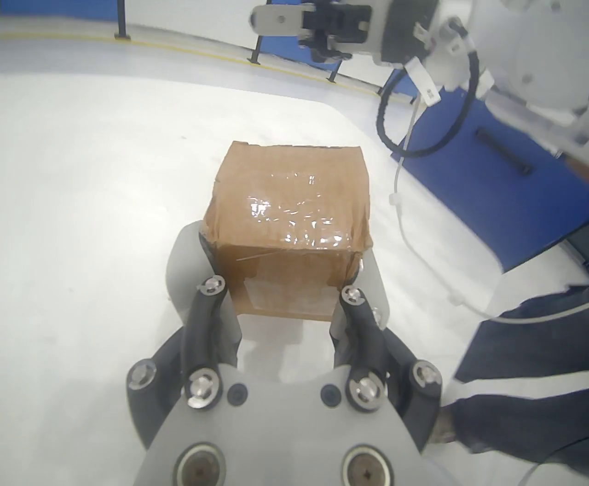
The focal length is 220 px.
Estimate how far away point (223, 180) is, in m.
0.11
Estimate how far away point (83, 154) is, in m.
0.22
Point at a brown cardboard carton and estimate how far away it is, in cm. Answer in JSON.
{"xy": [285, 225], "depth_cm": 9.6}
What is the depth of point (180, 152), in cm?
27.8
